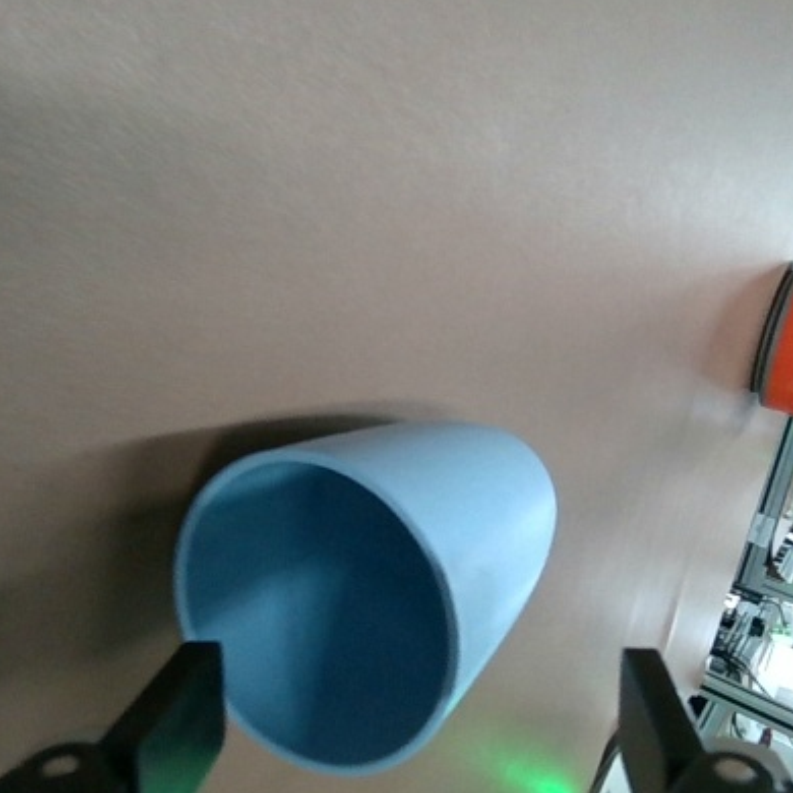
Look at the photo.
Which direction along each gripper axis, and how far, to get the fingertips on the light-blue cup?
Left 0.9 in, up 0.2 in, forward 3.0 in.
